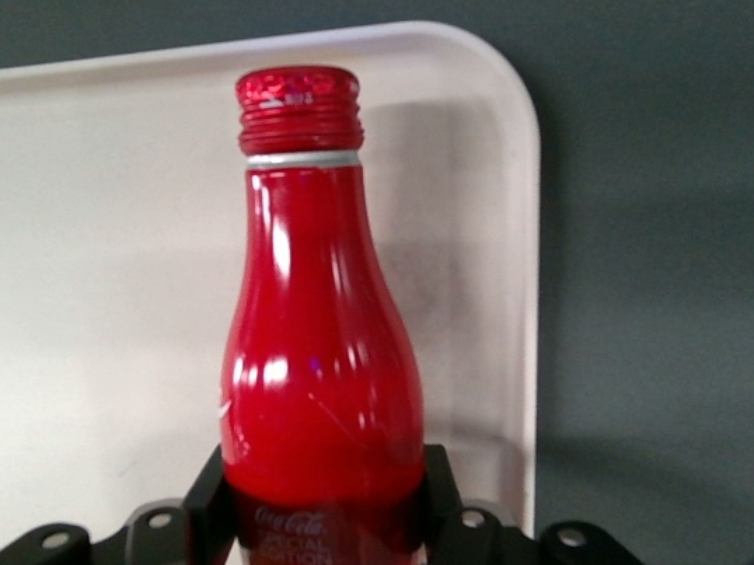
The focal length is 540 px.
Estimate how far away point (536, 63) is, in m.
0.148
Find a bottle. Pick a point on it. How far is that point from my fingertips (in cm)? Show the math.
Where the fingertips would meet: at (324, 471), depth ≈ 15.5 cm
Bottle: at (321, 403), depth ≈ 10.4 cm
Forward = object depth − fingertip depth = 10.4 − 15.5 = -5.1 cm
Right of the fingertips ≈ 0.3 cm
Down from the fingertips ≈ -3.1 cm
Straight-line distance = √(forward² + right² + down²) = √((-5.1)² + 0.3² + (-3.1)²) = 6.0 cm
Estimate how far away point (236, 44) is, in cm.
16.2
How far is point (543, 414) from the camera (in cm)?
16.1
